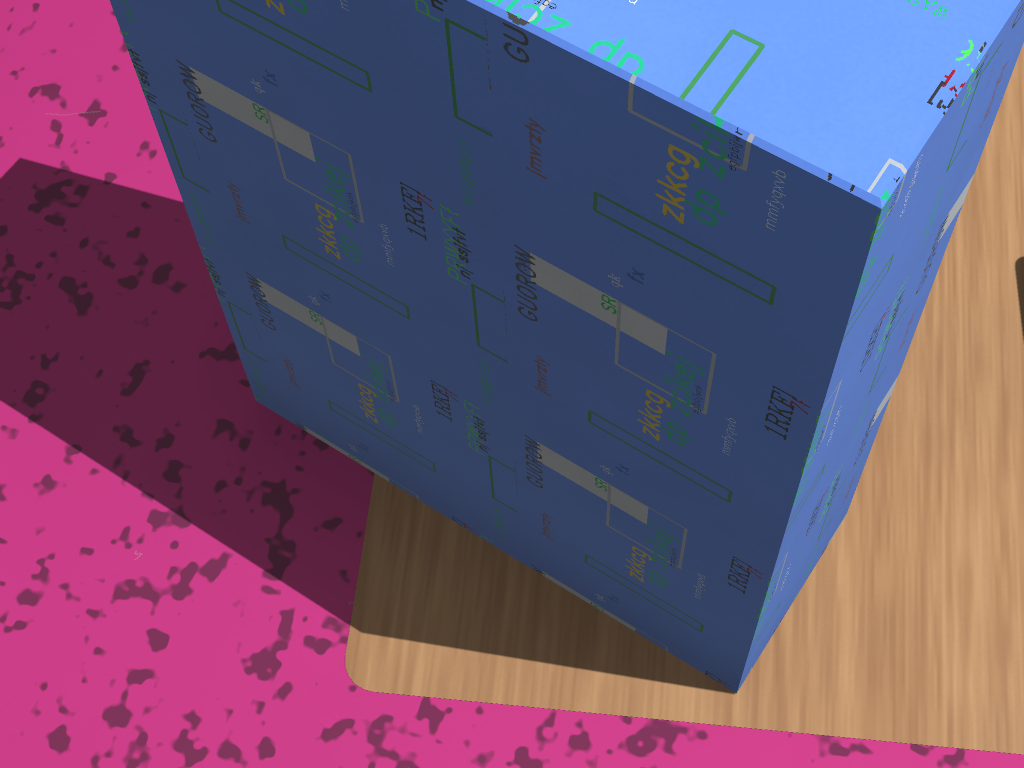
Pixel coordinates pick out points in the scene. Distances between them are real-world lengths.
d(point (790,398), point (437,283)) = 3 inches
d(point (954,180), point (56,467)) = 10 inches
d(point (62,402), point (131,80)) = 4 inches
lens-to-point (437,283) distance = 12 inches
